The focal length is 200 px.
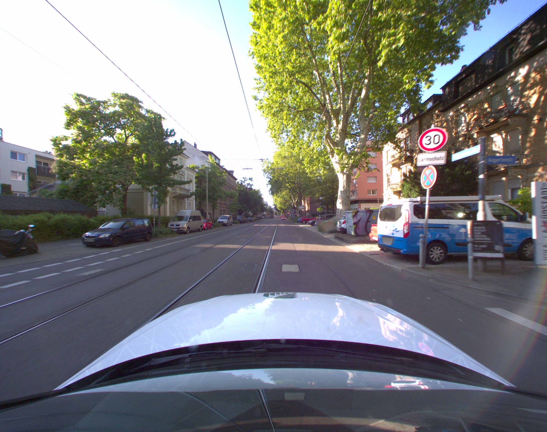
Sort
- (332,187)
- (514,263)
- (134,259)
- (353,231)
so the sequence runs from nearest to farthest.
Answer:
(514,263) → (134,259) → (353,231) → (332,187)

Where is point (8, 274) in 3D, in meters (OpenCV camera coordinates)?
(-7.81, 1.73, 5.96)

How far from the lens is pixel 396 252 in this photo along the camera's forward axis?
6.67 metres

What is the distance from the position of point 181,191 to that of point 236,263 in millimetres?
27905

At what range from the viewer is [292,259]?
289 inches

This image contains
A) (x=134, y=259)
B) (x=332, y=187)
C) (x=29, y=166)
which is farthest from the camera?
(x=332, y=187)

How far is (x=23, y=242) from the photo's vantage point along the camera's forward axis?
29.4 feet

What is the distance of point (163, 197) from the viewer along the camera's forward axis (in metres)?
17.4

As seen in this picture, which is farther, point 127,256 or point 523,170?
point 523,170

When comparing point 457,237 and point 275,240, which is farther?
point 275,240

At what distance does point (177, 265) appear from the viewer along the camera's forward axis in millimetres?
6452

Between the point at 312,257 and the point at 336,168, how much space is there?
13.7 m

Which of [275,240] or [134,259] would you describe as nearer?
[134,259]

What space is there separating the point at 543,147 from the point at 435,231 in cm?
1525

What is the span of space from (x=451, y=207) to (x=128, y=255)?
11.9 metres

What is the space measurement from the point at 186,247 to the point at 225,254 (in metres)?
3.32

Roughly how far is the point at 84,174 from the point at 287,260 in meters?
18.4

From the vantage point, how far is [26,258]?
27.5 ft

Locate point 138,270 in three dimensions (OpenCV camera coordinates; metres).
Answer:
(-4.06, 1.62, 6.00)

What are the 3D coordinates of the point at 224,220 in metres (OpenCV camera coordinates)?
(-8.96, 1.03, 34.93)

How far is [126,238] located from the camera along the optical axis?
1241 cm

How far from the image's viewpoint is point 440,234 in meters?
6.27

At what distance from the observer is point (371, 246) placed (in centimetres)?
1012
